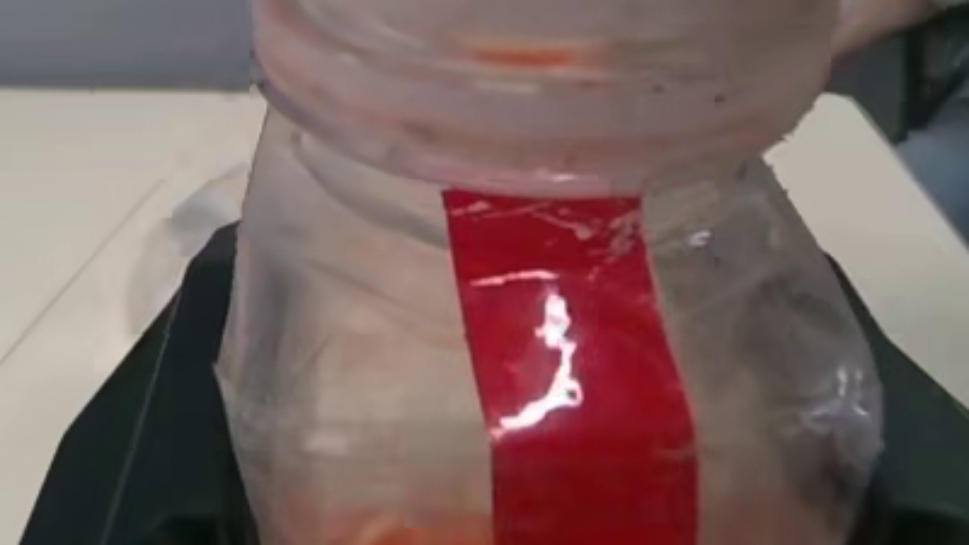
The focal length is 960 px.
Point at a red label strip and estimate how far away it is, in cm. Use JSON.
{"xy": [585, 405], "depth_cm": 5.5}
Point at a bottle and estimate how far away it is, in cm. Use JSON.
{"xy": [497, 534], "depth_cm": 5.7}
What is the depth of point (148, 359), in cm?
7.0
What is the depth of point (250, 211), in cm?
6.9
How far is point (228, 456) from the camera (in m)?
0.061
